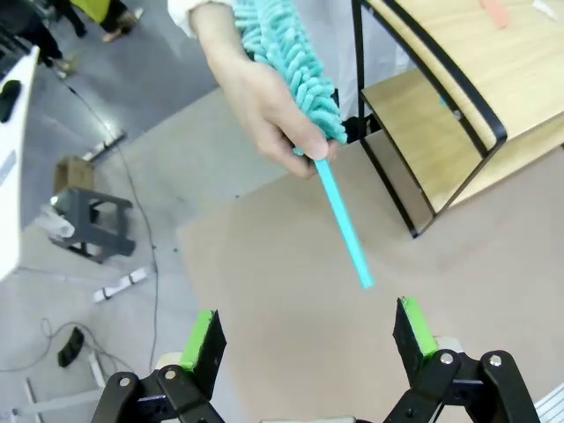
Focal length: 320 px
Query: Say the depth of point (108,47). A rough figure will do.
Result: It's roughly 228 centimetres from the lens.
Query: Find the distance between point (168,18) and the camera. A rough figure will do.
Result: I'd say 213 centimetres.
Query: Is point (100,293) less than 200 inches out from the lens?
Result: Yes
